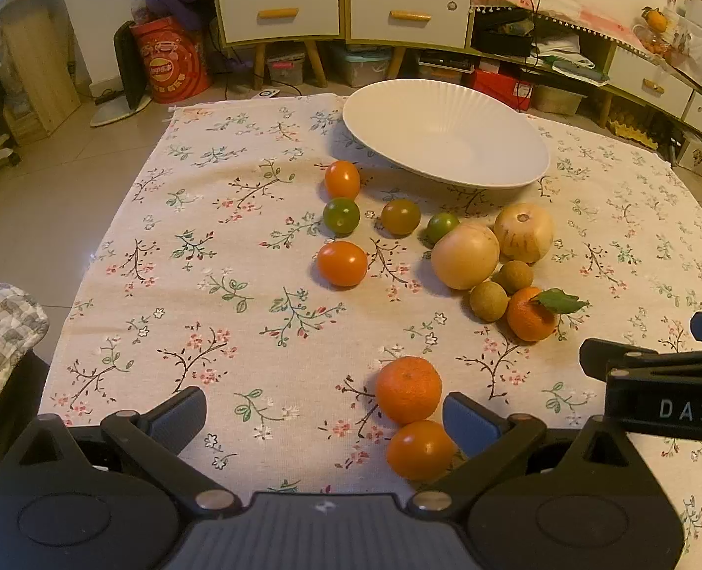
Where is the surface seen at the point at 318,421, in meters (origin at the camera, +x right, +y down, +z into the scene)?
(-0.018, 0.079, 0.202)

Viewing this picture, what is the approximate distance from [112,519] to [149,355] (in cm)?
20.2

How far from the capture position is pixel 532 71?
971mm

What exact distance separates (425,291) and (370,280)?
0.132ft

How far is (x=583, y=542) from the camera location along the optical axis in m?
0.040

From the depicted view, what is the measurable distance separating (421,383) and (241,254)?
16.7 centimetres

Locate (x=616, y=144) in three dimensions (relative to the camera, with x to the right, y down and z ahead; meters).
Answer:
(0.413, -0.222, 0.428)

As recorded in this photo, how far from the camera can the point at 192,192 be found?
31.4 cm

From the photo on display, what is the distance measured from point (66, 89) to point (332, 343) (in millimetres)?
1825

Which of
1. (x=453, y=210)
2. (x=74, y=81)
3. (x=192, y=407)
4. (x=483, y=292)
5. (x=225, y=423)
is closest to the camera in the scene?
(x=192, y=407)

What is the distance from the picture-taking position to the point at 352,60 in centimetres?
104.0

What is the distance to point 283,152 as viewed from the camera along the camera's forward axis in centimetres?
33.4

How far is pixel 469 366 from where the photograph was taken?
22.7 cm

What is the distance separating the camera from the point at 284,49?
1020 millimetres

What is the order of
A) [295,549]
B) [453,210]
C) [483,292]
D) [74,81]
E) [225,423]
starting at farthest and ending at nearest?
[74,81]
[453,210]
[483,292]
[225,423]
[295,549]

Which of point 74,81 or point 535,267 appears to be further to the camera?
point 74,81

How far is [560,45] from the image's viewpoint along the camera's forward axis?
0.899 metres

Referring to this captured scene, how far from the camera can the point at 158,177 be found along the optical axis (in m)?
0.327

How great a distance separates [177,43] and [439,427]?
1.344 metres

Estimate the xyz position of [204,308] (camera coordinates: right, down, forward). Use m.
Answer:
(-0.102, 0.016, 0.244)

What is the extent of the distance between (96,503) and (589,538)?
86 millimetres

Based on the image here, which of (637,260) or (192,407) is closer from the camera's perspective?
(192,407)

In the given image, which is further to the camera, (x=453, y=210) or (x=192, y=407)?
(x=453, y=210)
